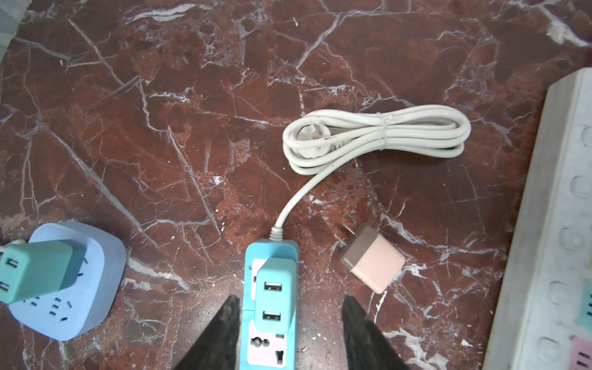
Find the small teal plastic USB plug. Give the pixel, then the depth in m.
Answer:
(274,294), 0.145 m

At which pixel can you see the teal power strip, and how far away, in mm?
[267, 349], 184 mm

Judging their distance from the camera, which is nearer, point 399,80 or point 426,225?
point 426,225

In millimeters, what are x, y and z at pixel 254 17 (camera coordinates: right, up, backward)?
(-42, 199, -263)

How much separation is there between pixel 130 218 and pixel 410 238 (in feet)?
1.026

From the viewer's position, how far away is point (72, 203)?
259 millimetres

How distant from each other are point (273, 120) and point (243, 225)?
0.385ft

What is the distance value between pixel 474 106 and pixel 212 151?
0.290 m

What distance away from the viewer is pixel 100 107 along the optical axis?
272mm

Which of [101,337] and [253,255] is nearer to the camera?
[253,255]

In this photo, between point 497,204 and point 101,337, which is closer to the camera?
point 497,204

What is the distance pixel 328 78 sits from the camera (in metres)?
0.241

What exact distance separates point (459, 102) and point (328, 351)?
0.277 metres

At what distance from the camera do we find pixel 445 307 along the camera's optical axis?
19.9 centimetres

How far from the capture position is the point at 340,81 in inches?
9.42

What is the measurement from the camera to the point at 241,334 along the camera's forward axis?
7.39 inches

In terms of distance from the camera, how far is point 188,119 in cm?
25.5

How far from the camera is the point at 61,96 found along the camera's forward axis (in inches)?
11.07

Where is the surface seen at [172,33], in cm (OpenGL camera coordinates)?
(-15.2, 18.8, -27.4)

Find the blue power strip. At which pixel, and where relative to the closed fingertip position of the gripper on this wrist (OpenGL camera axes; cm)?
(272,250), offset (-1.4, -0.5, -9.9)
